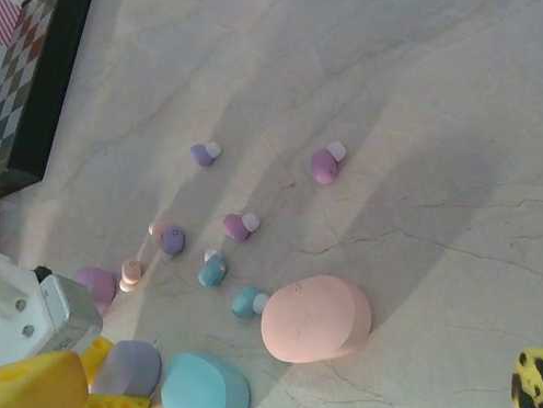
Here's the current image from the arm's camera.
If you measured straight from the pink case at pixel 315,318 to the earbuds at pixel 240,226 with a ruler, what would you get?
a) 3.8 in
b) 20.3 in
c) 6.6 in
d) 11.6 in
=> a) 3.8 in
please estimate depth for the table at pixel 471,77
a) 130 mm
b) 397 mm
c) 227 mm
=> c) 227 mm
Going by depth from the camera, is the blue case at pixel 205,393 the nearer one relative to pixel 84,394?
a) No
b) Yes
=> a) No
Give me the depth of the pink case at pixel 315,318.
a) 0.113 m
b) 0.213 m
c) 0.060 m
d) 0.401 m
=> b) 0.213 m
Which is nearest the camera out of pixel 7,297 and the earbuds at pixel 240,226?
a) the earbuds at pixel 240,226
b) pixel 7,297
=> b) pixel 7,297
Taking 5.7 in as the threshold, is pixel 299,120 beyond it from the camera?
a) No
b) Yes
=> b) Yes
